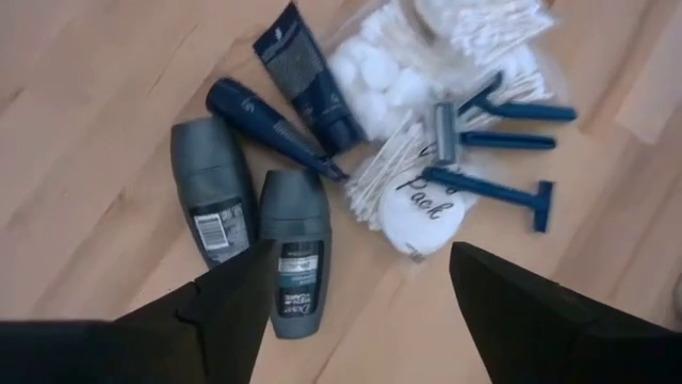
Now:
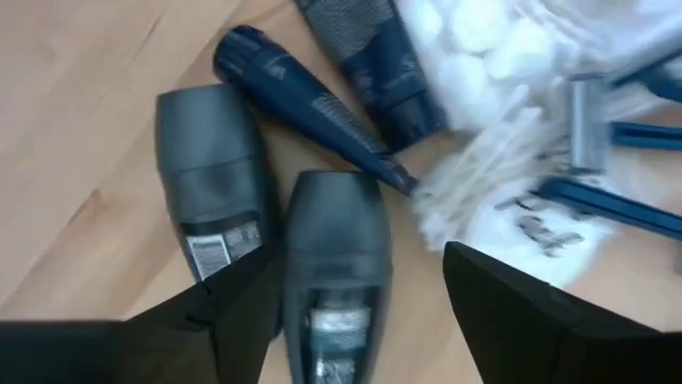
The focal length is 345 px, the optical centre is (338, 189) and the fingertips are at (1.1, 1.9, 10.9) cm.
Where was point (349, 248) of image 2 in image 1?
[302, 216]
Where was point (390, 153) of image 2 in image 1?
[328, 156]
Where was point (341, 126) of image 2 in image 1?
[293, 141]
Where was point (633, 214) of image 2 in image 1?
[480, 188]
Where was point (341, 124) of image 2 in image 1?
[293, 140]
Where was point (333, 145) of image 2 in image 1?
[288, 154]
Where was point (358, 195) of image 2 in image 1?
[306, 183]
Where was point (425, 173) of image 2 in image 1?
[353, 170]
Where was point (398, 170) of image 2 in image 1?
[333, 167]
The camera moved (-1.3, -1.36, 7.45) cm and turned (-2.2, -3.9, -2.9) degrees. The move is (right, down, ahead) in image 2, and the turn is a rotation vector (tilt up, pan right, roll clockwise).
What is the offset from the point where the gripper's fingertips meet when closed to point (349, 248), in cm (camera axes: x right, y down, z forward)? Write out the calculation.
Match in image 1: (302, 216)
Lens distortion: small
With the camera's turn undone = (302, 216) rotated by (2.2, 3.9, 2.9) degrees = (325, 201)
Parallax in y = 201 - 248 = -47 px
Pixels from centre = 201 - 189 = 12 px
Depth = (focal length · move down - pixels from centre · move ahead) / parallax = (345 · (-1.36) - 12 · 7.45) / (-47) = (-469.2 - 89.4) / (-47) = -558.6 / (-47) = 11.9 cm
Right of the camera = (x - centre x) · depth / focal length = (349 - 338) · 11.9 / 345 = 0.4 cm
Down from the camera = (y - centre y) · depth / focal length = (248 - 189) · 11.9 / 345 = 2.0 cm
From the fingertips = (right, down, depth) - fingertips = (0.4, 2.0, 11.9) - (1.1, 1.9, 10.9) = (-0.7, 0.1, 1.0) cm
Is that point where the fingertips would close? maybe
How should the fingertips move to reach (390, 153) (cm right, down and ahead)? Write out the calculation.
Match in image 1: (328, 156)
Lens distortion: small
With the camera's turn undone = (328, 156) rotated by (2.2, 3.9, 2.9) degrees = (354, 143)
Parallax in x = 354 - 390 = -36 px
Pixels from centre = 354 - 338 = 16 px
Depth = (focal length · move right - pixels from centre · move ahead) / parallax = (345 · (-1.3) - 16 · 7.45) / (-36) = (-448.5 - 119.2) / (-36) = -567.7 / (-36) = 15.8 cm
Right of the camera = (x - centre x) · depth / focal length = (390 - 338) · 15.8 / 345 = 2.4 cm
Down from the camera = (y - centre y) · depth / focal length = (153 - 189) · 15.8 / 345 = -1.6 cm
From the fingertips = (right, down, depth) - fingertips = (2.4, -1.6, 15.8) - (1.1, 1.9, 10.9) = (1.3, -3.5, 4.9) cm
Is that point where the fingertips would close? no
